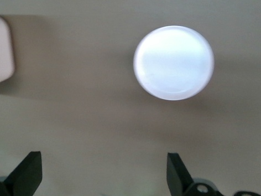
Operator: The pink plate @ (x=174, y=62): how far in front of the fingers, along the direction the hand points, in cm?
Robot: 37.6 cm ahead.
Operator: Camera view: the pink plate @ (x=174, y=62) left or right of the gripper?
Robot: Confirmed: right.
